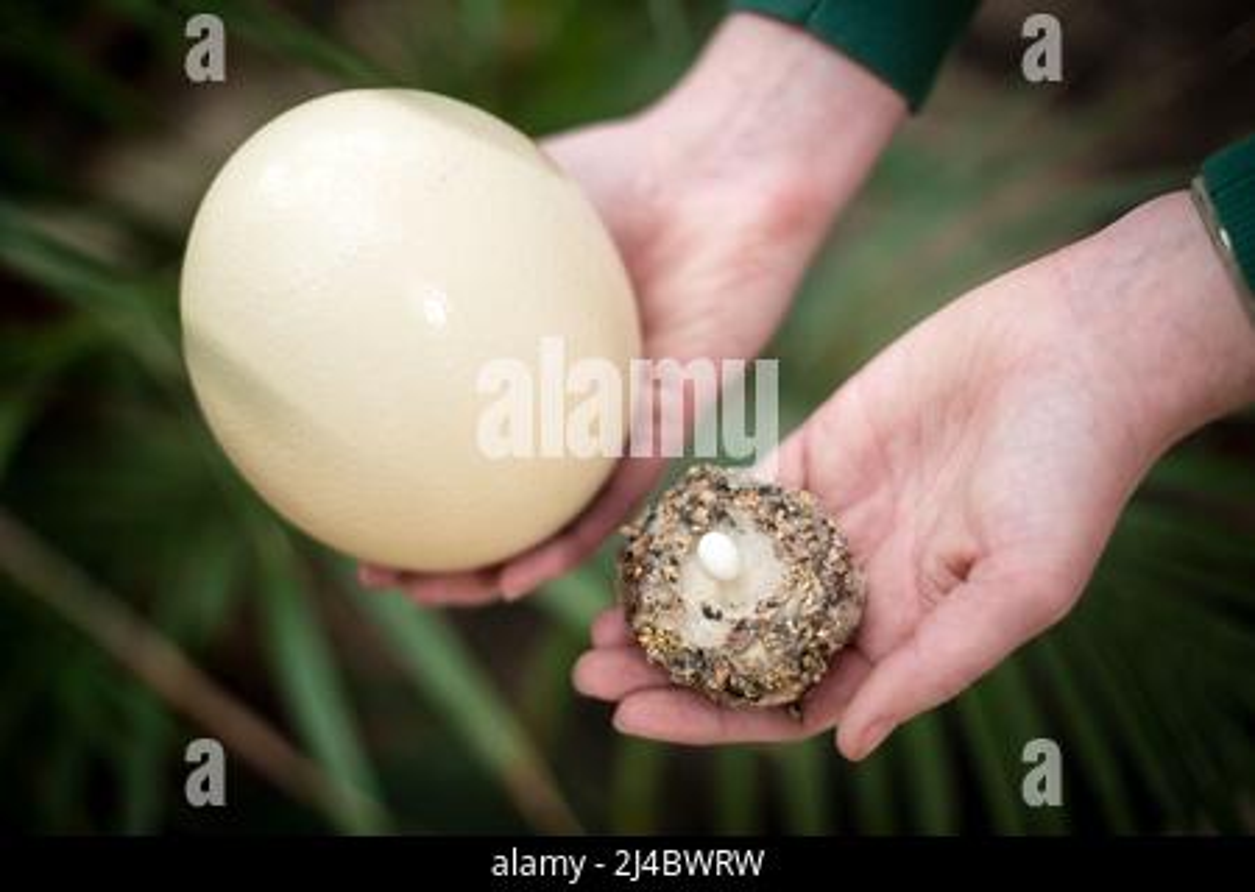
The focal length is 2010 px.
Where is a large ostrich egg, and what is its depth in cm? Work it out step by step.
Pixel: (400, 324)
Edge pixels: (344, 96), (455, 570)
Apparent span = √((455 - 344)² + (570 - 96)²) = 487 px
Physical span ≈ 14.0 cm
Distance = focal length × physical span / apparent span = 2010 × 14.0 / 487 = 57.8 cm
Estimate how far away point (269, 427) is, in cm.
58.5
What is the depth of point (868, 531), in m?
0.611
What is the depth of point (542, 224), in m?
0.587
